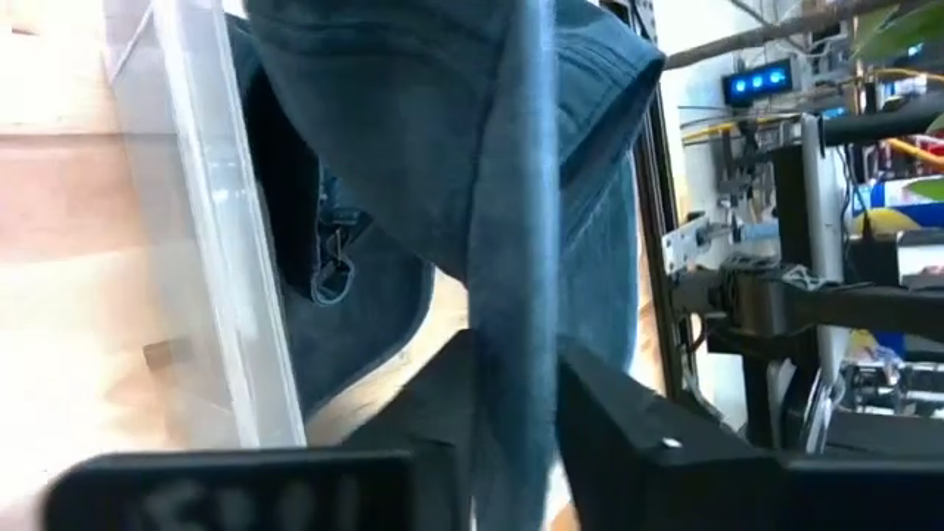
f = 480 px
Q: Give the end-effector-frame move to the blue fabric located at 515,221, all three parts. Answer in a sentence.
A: Shift 2 millimeters left, 33 millimeters up and 7 millimeters back.
